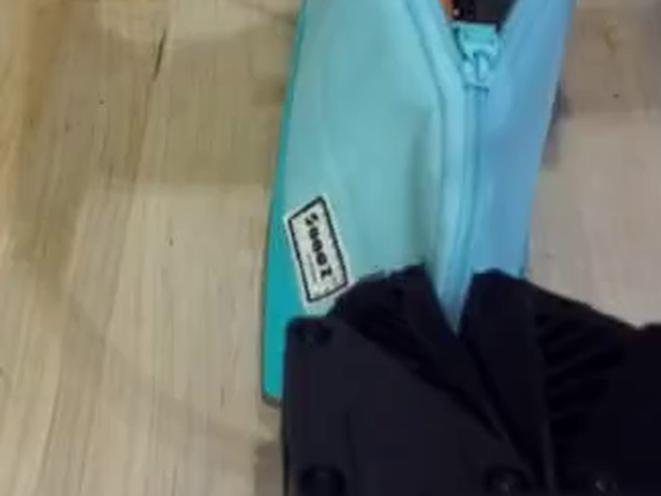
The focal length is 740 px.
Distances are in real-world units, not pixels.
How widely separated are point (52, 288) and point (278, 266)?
0.088 metres

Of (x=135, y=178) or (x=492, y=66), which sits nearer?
(x=492, y=66)

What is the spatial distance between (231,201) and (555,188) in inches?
5.26

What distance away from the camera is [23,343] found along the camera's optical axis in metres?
0.262

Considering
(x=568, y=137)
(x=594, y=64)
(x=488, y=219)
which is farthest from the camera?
(x=594, y=64)

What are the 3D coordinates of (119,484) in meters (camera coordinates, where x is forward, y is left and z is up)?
(0.241, 0.069, -0.078)

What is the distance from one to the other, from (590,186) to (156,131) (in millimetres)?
184

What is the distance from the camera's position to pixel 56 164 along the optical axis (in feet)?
0.991

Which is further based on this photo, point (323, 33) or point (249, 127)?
point (249, 127)

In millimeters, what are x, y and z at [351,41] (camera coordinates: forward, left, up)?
(238, -7, 66)

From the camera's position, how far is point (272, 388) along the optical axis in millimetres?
254

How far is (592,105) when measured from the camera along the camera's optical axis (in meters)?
0.339

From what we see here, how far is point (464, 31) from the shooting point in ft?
0.751

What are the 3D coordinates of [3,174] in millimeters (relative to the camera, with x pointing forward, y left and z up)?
(298, 136, 30)

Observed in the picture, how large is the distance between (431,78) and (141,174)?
0.452ft

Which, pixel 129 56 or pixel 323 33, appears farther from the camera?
pixel 129 56

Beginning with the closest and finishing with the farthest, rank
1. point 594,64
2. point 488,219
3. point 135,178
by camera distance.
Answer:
point 488,219
point 135,178
point 594,64

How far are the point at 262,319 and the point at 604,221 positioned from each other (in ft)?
0.472

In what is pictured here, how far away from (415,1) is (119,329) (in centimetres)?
15.3

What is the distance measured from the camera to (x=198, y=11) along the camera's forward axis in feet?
1.156

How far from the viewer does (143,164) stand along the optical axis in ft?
1.001

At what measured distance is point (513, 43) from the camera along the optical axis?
22.9 centimetres

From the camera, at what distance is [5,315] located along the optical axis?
10.51 inches
